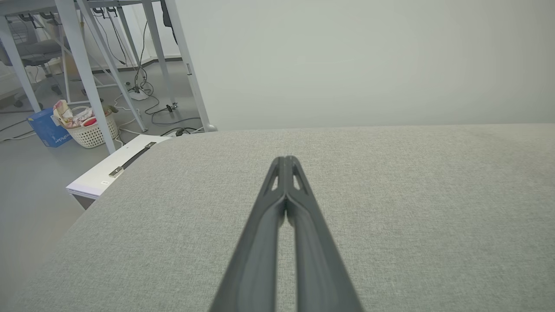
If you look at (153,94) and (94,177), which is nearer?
(94,177)

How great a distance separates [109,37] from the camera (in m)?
2.087

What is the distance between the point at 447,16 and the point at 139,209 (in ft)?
2.455

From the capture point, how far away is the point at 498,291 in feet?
0.603

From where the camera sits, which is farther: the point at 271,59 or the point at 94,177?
the point at 94,177

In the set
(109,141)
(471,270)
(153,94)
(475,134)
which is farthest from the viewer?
(153,94)

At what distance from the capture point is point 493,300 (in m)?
0.179

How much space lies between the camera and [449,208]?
0.258 metres

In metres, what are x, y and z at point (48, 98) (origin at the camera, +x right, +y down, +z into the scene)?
(-2.242, -0.484, 1.948)

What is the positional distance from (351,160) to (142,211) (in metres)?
0.330

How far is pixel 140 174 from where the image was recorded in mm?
386

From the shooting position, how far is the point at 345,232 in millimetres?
245

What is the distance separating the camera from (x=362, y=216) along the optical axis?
0.854ft

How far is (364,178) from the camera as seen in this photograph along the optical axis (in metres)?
0.312

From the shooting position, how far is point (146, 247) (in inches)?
10.04

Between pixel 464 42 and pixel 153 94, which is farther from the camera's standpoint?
pixel 153 94

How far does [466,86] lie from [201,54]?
753 mm

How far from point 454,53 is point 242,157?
0.593 m

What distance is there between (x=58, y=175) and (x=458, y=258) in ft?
5.128

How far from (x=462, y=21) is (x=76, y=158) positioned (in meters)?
1.755

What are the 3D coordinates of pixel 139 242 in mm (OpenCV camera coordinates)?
(-175, 119, 262)

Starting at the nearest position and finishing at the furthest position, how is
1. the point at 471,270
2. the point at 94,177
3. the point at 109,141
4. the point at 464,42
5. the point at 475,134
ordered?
the point at 471,270
the point at 475,134
the point at 464,42
the point at 94,177
the point at 109,141

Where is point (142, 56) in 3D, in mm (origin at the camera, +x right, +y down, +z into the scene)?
(-1639, -1107, 2514)
